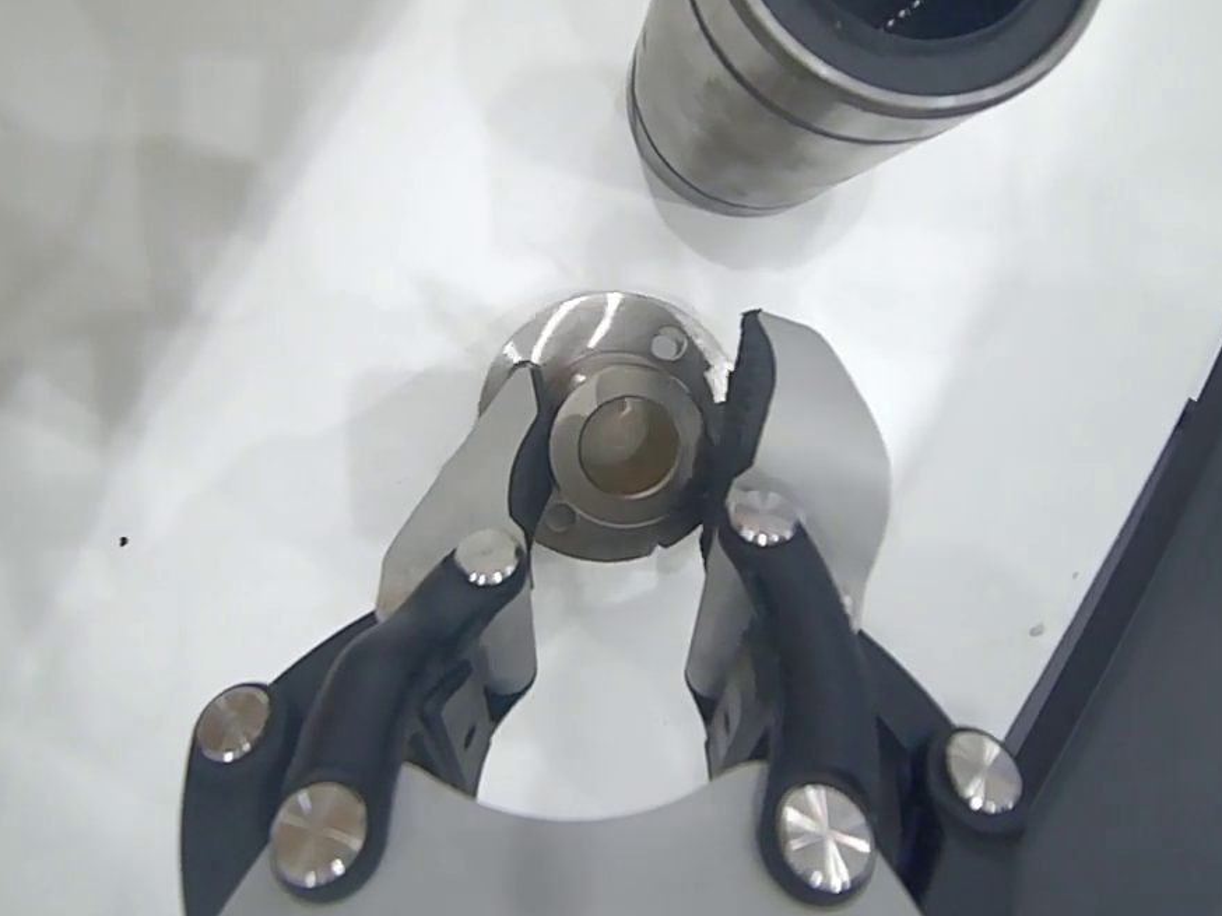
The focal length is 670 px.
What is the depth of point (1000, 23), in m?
0.075
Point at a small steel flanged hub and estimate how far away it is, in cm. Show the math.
Pixel: (634, 378)
Opposite edges: (570, 556), (623, 292)
Size in pixels = √((623 − 570)² + (556 − 292)²) = 269 px
Actual size ≈ 5.1 cm
Depth = focal length × actual size / size in pixels = 670 × 5.1 / 269 = 12.7 cm
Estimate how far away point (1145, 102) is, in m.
0.147
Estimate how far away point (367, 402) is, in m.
0.141
